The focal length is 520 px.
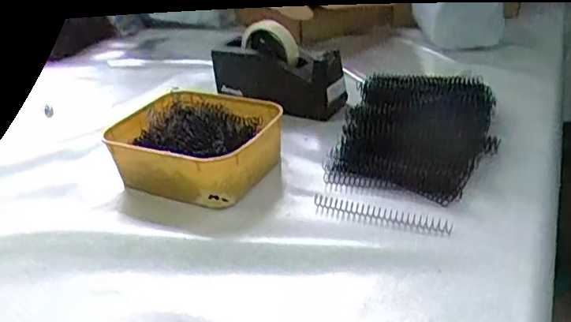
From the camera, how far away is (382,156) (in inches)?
24.02

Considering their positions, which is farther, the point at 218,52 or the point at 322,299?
the point at 218,52

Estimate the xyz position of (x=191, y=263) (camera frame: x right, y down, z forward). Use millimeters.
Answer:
(-93, 102, 516)

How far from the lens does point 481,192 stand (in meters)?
0.57

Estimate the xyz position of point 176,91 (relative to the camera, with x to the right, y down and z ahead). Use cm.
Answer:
(-15.5, -9.8, 74.1)

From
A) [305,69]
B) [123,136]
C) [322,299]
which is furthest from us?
[305,69]

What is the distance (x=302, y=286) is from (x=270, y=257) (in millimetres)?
66

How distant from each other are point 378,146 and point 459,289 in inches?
8.31

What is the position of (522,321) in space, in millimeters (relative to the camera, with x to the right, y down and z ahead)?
(196, 133, 431)

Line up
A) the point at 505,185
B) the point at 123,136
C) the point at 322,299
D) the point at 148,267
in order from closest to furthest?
1. the point at 322,299
2. the point at 148,267
3. the point at 505,185
4. the point at 123,136

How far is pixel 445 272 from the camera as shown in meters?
0.48

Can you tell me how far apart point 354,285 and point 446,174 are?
0.21 m

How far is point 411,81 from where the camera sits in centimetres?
70.9

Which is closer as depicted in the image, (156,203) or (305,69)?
(156,203)

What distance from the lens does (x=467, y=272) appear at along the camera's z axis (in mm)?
479

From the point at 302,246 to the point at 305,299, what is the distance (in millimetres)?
74

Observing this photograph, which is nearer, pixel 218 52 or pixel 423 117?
pixel 423 117

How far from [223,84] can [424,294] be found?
1.674 feet

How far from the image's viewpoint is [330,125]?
76.1 centimetres

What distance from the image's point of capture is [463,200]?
1.846ft

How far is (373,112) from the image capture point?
654 millimetres

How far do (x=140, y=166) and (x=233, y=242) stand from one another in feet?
0.55

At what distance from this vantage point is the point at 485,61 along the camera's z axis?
79.9 cm
